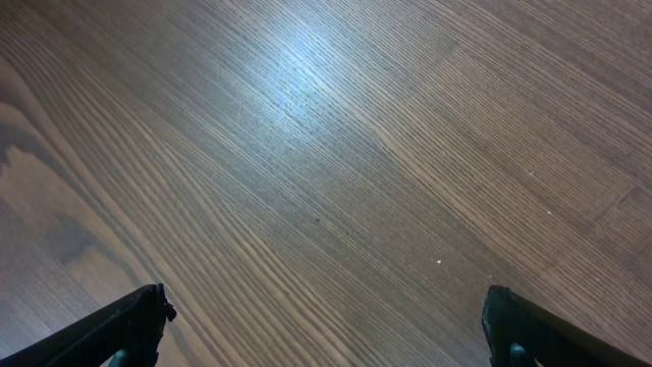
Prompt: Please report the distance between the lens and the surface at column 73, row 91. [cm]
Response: 31.0 cm from the camera.

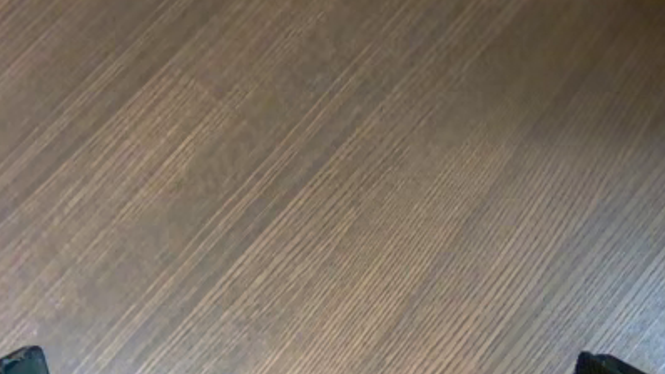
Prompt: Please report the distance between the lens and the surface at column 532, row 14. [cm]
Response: 33.3 cm from the camera.

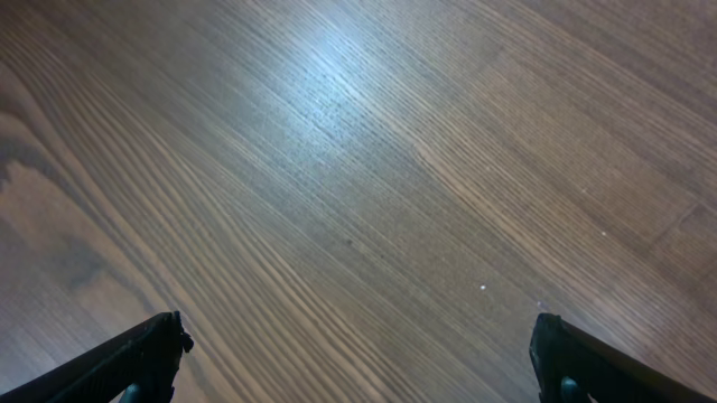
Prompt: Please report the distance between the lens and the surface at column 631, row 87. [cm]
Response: 24.6 cm from the camera.

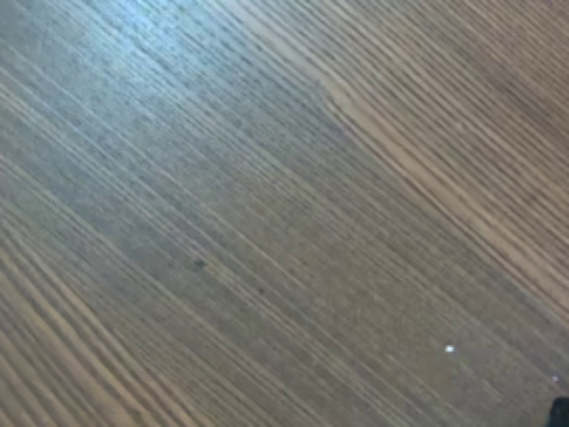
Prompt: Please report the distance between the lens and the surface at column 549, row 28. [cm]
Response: 26.3 cm from the camera.

